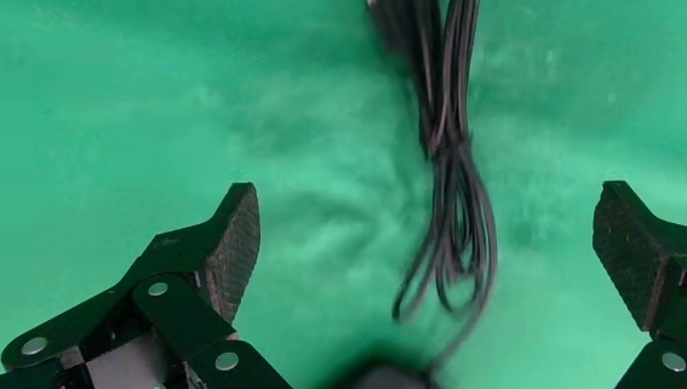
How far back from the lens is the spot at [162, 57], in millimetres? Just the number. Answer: 161
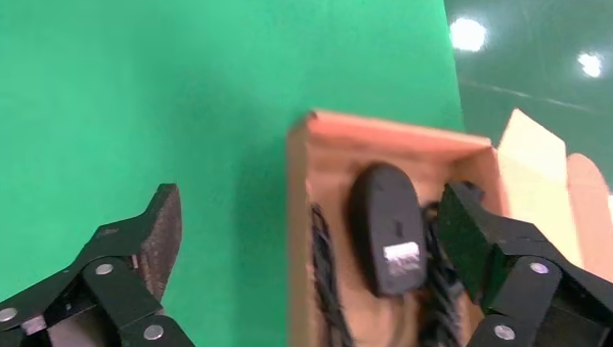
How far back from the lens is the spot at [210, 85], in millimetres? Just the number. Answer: 354
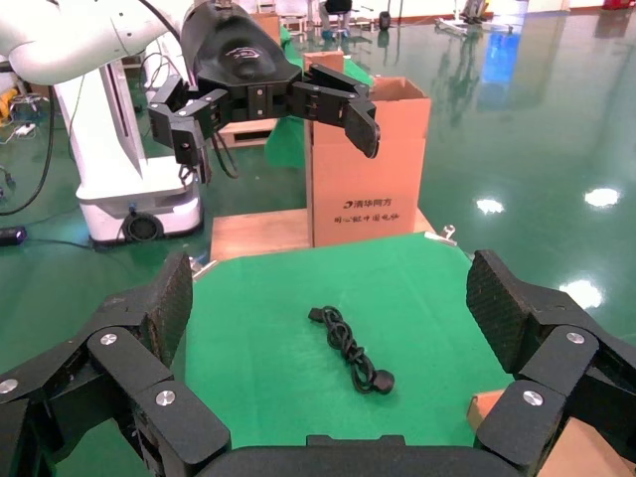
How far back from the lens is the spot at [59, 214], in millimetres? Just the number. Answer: 2375
